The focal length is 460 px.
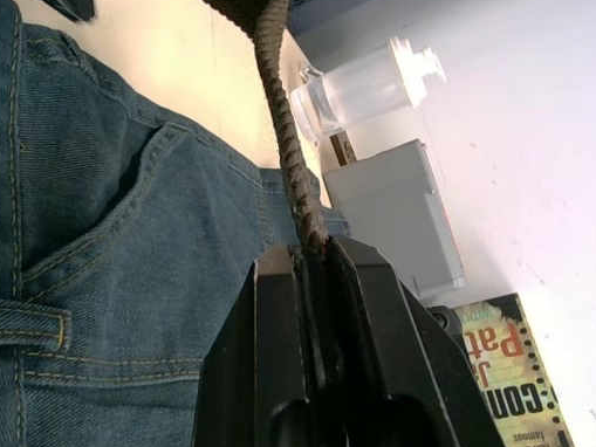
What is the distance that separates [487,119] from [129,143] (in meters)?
0.595

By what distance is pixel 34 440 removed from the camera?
138 mm

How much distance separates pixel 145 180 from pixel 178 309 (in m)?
0.070

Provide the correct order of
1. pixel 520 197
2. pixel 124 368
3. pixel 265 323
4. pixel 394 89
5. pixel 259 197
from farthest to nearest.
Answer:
pixel 520 197 > pixel 394 89 > pixel 259 197 > pixel 124 368 > pixel 265 323

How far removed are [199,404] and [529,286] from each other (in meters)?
0.617

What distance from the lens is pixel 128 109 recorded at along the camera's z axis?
0.822ft

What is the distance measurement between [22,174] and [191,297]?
4.19 inches

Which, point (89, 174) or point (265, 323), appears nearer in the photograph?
point (265, 323)

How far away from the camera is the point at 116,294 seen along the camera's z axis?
0.195 meters

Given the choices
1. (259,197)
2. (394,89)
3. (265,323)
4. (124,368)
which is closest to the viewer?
(265,323)

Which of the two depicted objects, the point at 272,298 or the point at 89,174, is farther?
the point at 89,174

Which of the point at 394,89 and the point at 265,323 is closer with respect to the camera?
the point at 265,323

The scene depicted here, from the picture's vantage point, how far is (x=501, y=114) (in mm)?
688

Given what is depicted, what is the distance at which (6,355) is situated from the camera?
140 mm

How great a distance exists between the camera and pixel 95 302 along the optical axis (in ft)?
0.600

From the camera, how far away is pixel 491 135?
683 millimetres

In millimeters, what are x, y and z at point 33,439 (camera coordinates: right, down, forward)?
(-82, 67, 138)

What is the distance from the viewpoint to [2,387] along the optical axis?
0.135 m

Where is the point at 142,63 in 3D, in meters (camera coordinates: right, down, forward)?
(-0.101, -0.104, 0.297)

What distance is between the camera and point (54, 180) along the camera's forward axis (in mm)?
181

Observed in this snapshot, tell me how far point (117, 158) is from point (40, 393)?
119 mm

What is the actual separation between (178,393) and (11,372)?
3.25 inches

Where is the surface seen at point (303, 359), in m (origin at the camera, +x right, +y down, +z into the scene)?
(0.001, 0.018, 0.061)
